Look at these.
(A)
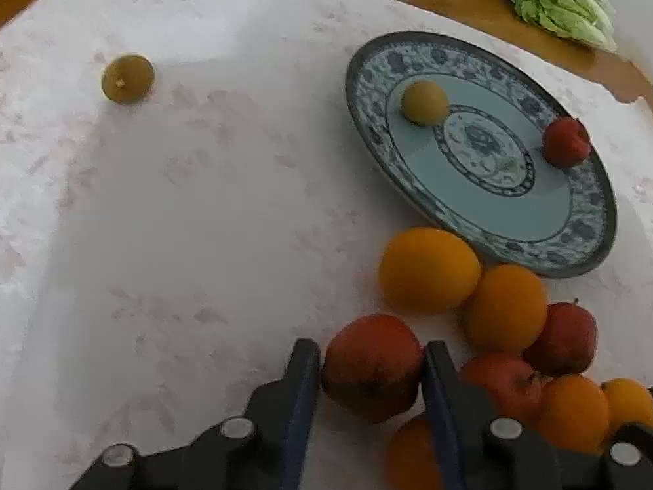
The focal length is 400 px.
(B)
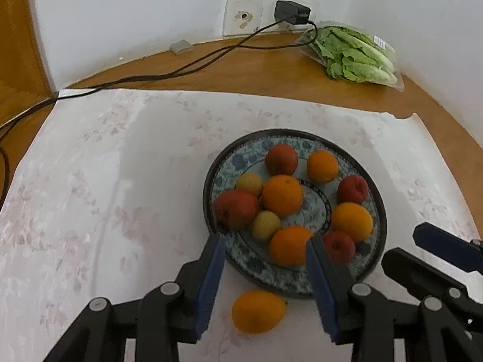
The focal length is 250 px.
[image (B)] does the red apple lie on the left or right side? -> right
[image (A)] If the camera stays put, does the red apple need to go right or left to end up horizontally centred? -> left
